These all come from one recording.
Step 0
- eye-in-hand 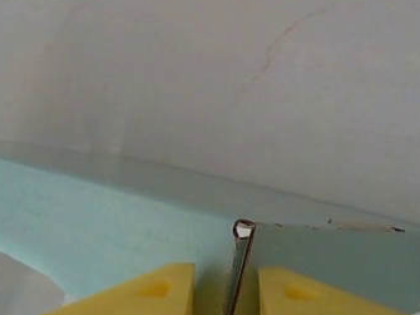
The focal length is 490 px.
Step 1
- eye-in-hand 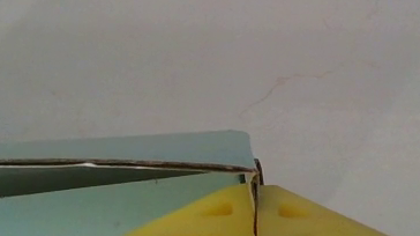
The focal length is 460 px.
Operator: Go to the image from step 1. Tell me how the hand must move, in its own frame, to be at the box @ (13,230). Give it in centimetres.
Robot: Left 11.6 centimeters; down 10.0 centimeters; forward 8.3 centimeters
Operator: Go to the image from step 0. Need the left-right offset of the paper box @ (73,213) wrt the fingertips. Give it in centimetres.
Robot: Left 3.9 centimeters
